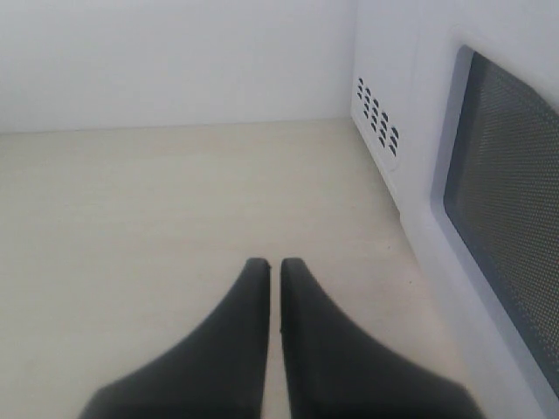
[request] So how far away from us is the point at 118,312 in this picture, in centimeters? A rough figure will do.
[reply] around 37 centimeters
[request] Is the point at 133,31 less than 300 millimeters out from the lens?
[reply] no
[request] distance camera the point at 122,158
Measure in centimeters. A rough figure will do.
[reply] around 60 centimeters
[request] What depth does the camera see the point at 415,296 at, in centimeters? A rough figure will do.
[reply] around 37 centimeters
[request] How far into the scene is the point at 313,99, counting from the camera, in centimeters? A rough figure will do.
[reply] around 65 centimeters
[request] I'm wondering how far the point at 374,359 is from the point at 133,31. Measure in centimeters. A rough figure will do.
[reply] around 62 centimeters
